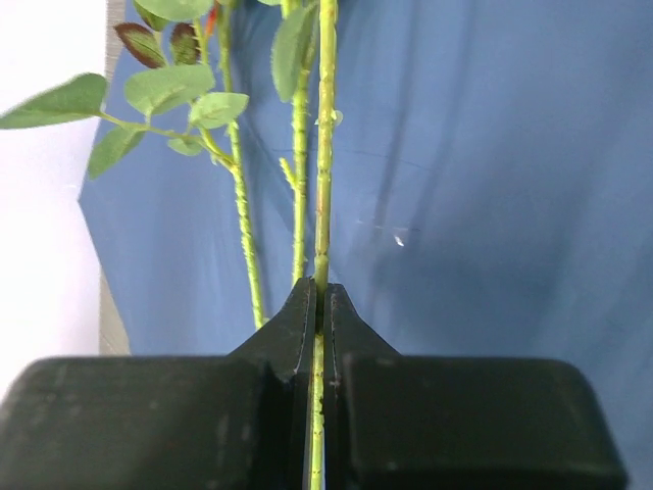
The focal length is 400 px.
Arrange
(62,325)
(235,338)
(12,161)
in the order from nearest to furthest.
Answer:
(235,338), (12,161), (62,325)

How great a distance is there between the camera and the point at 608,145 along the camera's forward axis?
10.7cm

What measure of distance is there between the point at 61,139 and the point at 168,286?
21.9 cm

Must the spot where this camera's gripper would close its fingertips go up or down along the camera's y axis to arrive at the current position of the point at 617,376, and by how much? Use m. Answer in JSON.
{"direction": "down", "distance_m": 0.019}

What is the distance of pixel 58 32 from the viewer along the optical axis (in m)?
0.35

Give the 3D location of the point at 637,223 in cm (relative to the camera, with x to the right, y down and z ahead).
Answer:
(8.2, -0.6, 10.4)

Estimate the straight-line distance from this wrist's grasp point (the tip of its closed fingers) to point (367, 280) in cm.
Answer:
2.7

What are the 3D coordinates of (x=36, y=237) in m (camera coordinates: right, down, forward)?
(-0.306, -0.007, 0.415)

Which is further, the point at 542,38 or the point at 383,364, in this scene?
the point at 542,38

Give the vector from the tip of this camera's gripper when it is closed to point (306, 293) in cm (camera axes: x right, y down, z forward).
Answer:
(-0.4, -0.2, -2.2)

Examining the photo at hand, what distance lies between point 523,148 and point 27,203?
454 mm

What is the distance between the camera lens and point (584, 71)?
10.8cm

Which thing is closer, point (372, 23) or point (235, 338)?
point (372, 23)

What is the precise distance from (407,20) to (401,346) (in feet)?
0.40

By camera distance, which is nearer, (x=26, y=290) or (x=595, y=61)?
(x=595, y=61)

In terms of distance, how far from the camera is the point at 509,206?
0.413ft

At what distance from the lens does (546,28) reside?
0.11 m

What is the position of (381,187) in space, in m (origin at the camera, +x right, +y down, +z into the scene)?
(0.021, -0.023, 0.158)

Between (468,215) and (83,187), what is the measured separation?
1.341 feet

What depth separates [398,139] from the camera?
0.15 meters

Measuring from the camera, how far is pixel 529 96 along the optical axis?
0.388 feet

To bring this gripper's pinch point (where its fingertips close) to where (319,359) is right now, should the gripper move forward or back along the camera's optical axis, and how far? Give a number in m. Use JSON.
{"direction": "back", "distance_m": 0.030}

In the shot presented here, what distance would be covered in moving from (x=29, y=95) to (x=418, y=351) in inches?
16.11

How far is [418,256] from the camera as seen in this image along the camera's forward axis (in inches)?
5.91

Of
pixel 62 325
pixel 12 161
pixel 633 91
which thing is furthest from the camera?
pixel 62 325

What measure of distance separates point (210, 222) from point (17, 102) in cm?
25.9

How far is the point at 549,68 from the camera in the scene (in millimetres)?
114
